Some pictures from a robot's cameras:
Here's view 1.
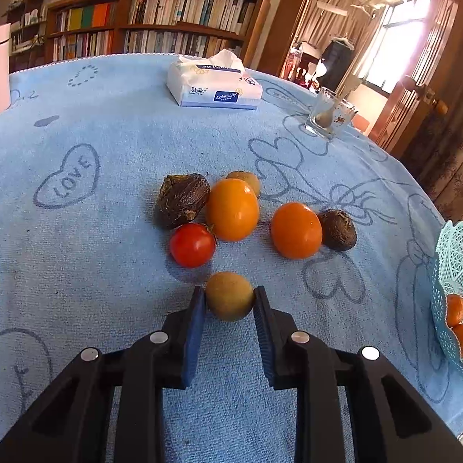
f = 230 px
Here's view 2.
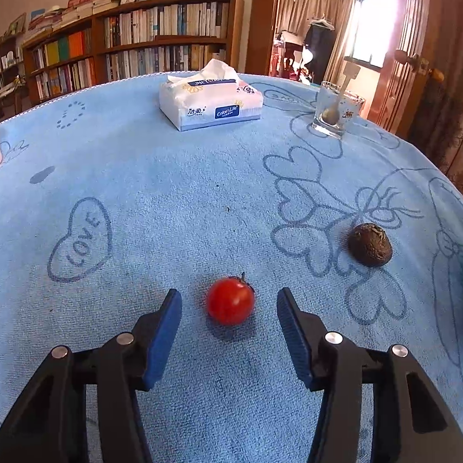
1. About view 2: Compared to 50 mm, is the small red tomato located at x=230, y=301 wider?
no
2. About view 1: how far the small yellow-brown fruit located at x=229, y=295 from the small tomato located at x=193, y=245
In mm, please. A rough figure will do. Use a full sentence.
As the crow flies, the small yellow-brown fruit located at x=229, y=295 to the small tomato located at x=193, y=245 is 37 mm.
